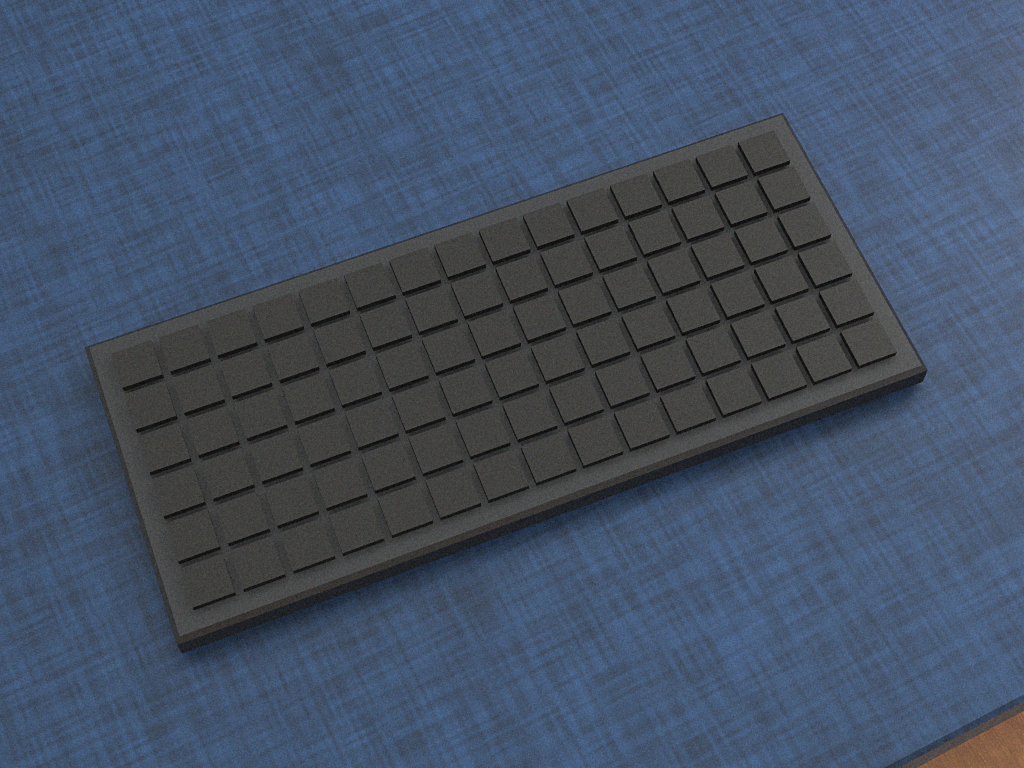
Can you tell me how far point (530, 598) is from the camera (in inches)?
24.76

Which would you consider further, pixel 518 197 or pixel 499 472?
pixel 518 197

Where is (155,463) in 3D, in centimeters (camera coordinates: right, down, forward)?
(-13.4, 3.0, 63.7)

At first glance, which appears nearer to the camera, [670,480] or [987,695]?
[987,695]

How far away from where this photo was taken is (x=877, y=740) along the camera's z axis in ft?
1.98

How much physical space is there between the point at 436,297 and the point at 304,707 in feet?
0.55

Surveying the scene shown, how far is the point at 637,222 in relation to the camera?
681mm

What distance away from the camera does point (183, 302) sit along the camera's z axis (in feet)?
2.25

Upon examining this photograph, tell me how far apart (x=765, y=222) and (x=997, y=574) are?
0.539ft

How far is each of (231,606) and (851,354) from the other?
0.25m

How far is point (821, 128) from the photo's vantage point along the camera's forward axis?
72.1 centimetres

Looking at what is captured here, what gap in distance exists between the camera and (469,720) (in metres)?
0.61

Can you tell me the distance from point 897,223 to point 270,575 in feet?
0.96

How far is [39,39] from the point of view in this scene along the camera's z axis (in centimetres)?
74.8

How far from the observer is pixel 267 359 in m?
0.66

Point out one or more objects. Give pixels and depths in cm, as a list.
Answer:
- keyboard (491, 376): 65.1 cm

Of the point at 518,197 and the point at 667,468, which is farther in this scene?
the point at 518,197

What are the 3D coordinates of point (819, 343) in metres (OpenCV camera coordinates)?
(0.119, -0.016, 0.656)
